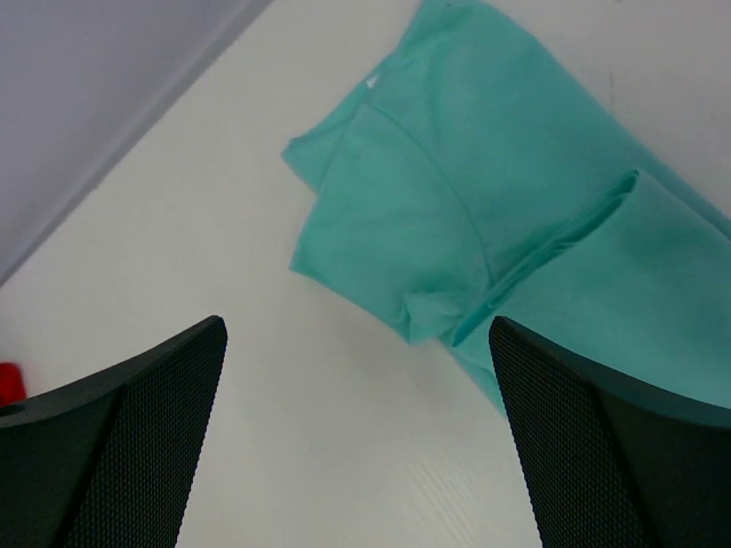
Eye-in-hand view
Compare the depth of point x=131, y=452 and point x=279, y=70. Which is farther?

point x=279, y=70

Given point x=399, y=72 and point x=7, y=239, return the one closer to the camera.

point x=399, y=72

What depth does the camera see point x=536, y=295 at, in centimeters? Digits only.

28.1

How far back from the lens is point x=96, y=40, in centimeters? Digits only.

36.0

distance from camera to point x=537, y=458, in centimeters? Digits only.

11.4

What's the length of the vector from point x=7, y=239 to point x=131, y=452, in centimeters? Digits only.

51.1

